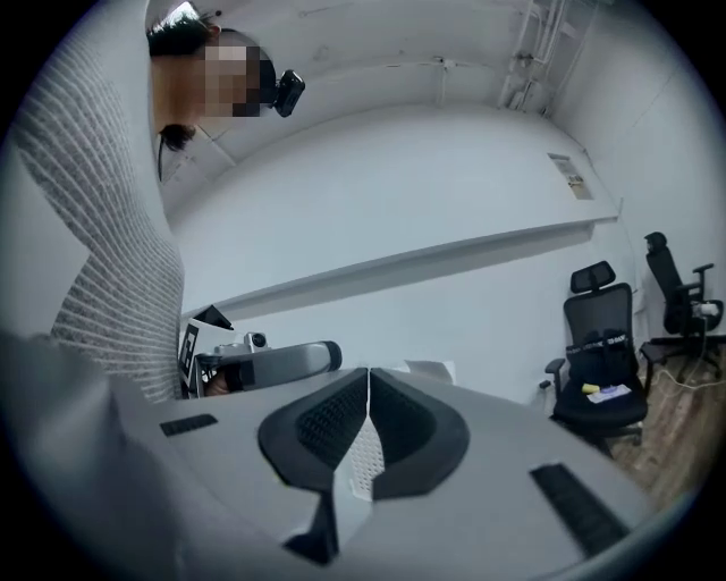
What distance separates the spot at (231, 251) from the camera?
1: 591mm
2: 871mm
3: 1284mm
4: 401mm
3
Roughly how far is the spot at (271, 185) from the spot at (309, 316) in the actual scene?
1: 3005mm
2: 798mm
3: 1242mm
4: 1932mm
3
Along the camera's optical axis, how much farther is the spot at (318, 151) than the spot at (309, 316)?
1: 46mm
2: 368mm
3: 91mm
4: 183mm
4
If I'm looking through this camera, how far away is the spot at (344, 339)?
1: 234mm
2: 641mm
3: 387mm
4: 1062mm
4
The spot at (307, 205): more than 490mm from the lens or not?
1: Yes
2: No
1
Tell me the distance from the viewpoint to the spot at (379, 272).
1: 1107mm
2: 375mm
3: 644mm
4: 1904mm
1
